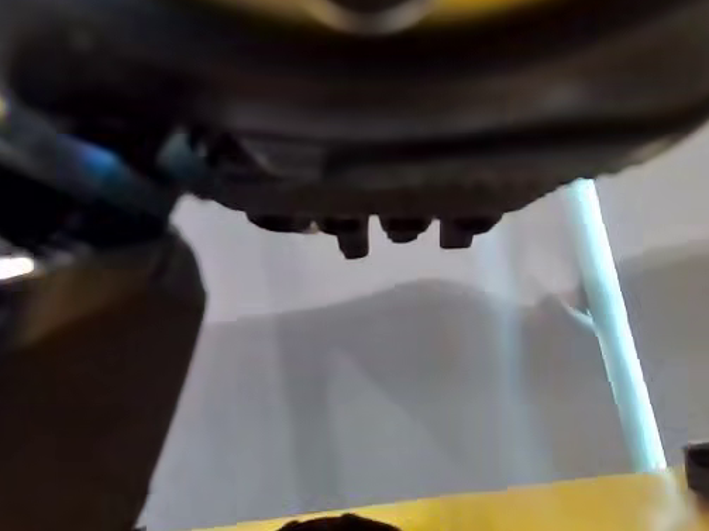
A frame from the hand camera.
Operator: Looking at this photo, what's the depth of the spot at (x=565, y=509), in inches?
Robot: Its depth is about 2.9 in.
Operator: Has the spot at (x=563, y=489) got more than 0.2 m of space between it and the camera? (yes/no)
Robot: no
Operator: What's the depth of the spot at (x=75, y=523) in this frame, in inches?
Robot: It's roughly 2.0 in from the lens.
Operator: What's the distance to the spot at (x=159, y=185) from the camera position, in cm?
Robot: Roughly 5.1 cm.
